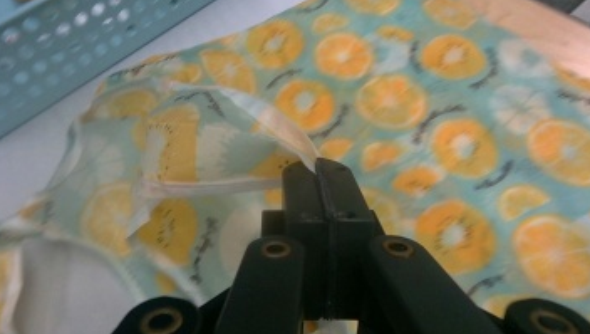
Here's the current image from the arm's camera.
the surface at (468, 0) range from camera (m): 0.36
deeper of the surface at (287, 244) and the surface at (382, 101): surface at (382, 101)
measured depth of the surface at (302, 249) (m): 0.07
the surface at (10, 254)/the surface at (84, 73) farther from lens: surface at (84, 73)
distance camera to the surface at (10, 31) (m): 0.23
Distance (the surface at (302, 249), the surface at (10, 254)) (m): 0.24
